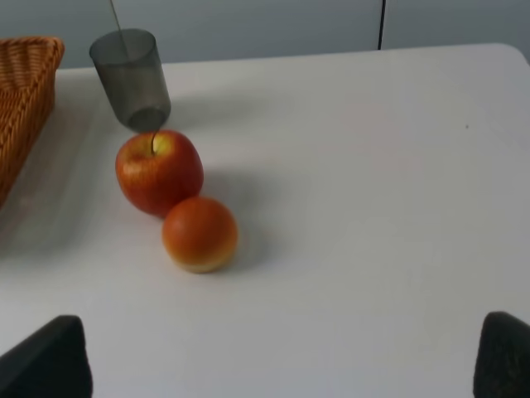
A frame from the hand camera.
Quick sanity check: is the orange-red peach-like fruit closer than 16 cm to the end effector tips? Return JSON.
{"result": false}

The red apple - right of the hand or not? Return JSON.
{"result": false}

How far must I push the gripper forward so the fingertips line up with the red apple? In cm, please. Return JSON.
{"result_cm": 31.2}

